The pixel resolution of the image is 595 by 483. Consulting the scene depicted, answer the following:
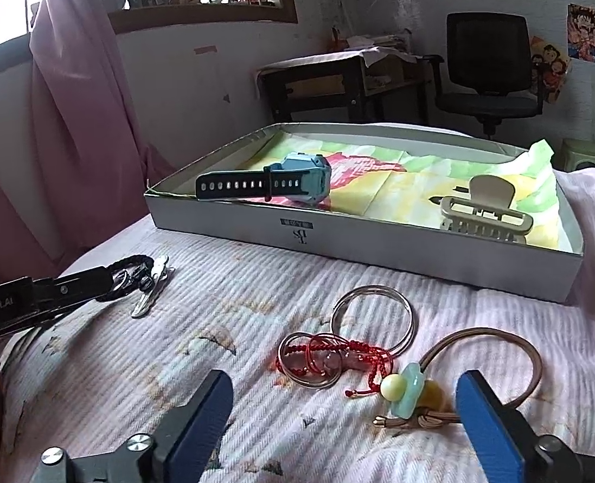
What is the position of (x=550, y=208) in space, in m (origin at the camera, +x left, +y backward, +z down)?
(-0.211, -0.223, -0.036)

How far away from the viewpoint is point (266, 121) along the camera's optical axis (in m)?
1.193

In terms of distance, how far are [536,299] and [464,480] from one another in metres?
0.127

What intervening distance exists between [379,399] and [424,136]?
0.347 meters

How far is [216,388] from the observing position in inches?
3.65

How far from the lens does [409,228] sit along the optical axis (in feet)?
0.589

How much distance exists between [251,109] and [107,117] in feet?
2.046

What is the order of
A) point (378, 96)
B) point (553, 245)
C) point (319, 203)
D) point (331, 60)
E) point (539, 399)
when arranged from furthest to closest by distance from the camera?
point (378, 96), point (331, 60), point (319, 203), point (553, 245), point (539, 399)

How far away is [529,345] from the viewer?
0.122m

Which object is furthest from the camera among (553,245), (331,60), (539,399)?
(331,60)

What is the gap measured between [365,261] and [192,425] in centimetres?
15.6

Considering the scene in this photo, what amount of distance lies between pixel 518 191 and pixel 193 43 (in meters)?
0.987

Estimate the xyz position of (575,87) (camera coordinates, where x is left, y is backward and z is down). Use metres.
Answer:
(-1.561, -1.291, -1.005)

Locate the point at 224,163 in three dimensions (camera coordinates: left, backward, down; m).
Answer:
(0.088, -0.384, -0.093)

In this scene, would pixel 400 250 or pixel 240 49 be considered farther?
pixel 240 49

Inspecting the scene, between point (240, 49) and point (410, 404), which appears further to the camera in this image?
point (240, 49)

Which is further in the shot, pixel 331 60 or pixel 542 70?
pixel 542 70

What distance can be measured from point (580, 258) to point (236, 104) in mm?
1106

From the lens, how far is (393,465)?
0.095m

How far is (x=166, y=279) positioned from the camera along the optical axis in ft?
0.698

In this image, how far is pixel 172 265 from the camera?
0.758 feet

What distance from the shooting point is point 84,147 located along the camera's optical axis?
0.567m

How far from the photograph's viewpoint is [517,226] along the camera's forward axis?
16.4 centimetres
